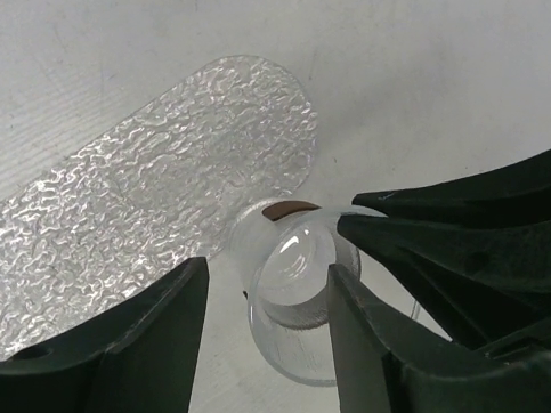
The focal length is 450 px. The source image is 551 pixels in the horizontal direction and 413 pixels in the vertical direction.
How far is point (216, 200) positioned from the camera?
1.109ft

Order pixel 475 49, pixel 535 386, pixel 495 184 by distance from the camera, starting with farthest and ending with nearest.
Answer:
pixel 475 49
pixel 495 184
pixel 535 386

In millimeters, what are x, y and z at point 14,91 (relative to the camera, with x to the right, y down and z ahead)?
(-165, -72, 285)

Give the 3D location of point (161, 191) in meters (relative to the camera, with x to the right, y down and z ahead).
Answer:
(-0.082, -0.011, 0.323)

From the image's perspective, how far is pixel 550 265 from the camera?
111 mm

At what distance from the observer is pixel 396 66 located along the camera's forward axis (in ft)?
1.255

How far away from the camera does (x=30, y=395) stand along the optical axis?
4.8 centimetres

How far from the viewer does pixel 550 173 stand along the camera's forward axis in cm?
13.5

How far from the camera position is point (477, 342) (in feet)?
0.564

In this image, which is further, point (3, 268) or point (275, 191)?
point (275, 191)

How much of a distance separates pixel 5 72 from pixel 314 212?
0.216 m

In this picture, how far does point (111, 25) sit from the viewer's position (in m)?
0.301

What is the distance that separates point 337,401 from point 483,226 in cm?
29.0

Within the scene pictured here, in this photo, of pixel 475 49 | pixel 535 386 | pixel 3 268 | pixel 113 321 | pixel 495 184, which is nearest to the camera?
pixel 535 386

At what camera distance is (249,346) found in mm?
360

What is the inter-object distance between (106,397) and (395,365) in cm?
4.4

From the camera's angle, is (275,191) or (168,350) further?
(275,191)

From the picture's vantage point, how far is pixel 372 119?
0.380 metres

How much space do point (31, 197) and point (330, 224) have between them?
0.660 feet

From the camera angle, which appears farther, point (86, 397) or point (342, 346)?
point (342, 346)

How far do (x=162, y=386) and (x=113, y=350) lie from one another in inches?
1.09

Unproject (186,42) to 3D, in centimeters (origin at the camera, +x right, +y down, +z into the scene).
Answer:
(-6.3, -11.5, 32.0)

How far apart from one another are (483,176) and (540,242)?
0.155 ft
